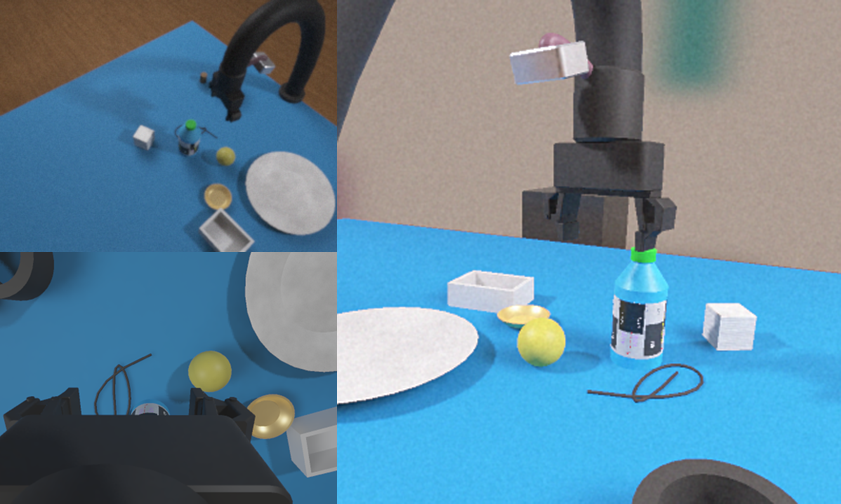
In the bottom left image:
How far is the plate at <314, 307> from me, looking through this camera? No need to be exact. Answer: ~0.29 metres
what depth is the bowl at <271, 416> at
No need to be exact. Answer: ~0.34 metres
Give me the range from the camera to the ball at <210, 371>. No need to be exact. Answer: ~0.26 metres
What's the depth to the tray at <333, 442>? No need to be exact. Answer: ~0.37 metres
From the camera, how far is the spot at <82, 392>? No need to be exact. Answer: ~0.32 metres
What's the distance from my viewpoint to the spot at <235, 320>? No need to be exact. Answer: ~0.30 metres
